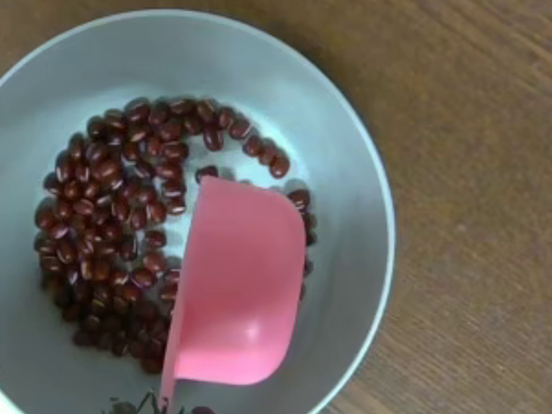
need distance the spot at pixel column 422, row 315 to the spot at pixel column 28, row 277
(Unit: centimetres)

~15 cm

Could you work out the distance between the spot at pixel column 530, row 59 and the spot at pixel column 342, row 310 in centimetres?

~14 cm

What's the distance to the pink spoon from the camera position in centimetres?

~12 cm

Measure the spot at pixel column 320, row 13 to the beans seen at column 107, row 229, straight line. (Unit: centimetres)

~12 cm

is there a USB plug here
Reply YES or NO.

NO

